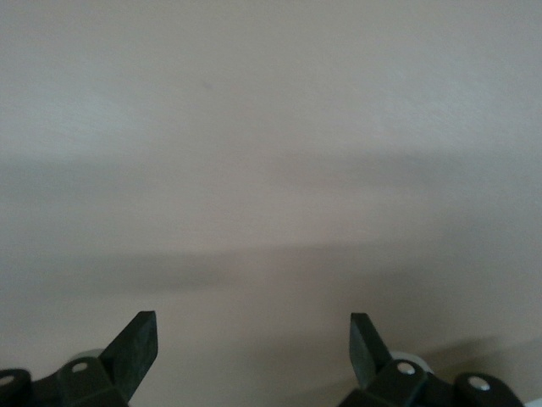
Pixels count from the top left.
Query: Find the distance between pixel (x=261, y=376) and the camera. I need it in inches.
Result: around 12.2 in
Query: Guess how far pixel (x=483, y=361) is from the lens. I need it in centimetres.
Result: around 32.4 cm
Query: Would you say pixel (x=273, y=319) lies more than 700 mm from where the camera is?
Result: no
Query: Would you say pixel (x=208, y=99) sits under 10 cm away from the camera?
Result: no
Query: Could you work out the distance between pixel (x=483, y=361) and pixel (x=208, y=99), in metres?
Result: around 0.359 m
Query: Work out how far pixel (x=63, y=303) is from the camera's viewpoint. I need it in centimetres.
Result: around 28.1 cm
